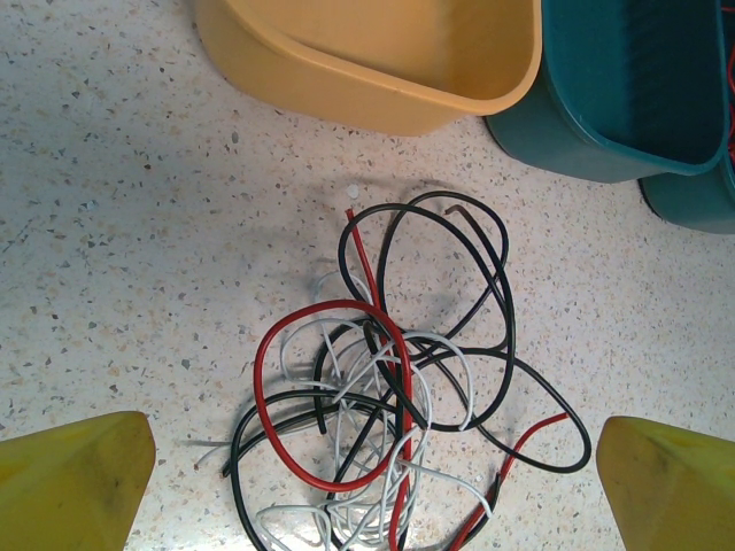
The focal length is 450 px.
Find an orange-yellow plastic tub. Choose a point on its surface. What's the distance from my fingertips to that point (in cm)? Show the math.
Where the fingertips would meet: pixel (373, 439), depth ≈ 9.3 cm
Orange-yellow plastic tub: pixel (404, 68), depth ≈ 25.4 cm
Forward = object depth - fingertip depth = 25.4 - 9.3 = 16.1 cm
Right of the fingertips ≈ 2.0 cm
Down from the fingertips ≈ -15.2 cm
Total distance = √(forward² + right² + down²) = √(16.1² + 2.0² + (-15.2)²) = 22.2 cm
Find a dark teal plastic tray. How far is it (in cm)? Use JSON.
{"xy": [624, 103], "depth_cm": 33.8}
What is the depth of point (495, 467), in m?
0.257
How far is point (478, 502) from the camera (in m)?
0.250
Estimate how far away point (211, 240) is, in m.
0.199
